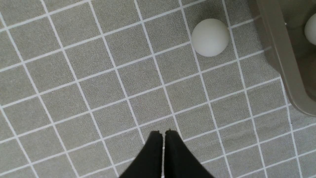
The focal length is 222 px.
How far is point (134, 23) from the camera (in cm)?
25.5
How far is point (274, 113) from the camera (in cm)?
29.2
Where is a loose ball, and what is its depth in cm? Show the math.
Position in the image: (210, 36)
Endpoints: (196, 51), (224, 23)
Size in the image = √((224 − 196)² + (51 − 23)²) = 40 px
Actual size ≈ 4.0 cm
Distance from the camera = focal length × actual size ÷ size in the image = 222 × 4.0 ÷ 40 = 22.2 cm
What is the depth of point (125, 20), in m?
0.25
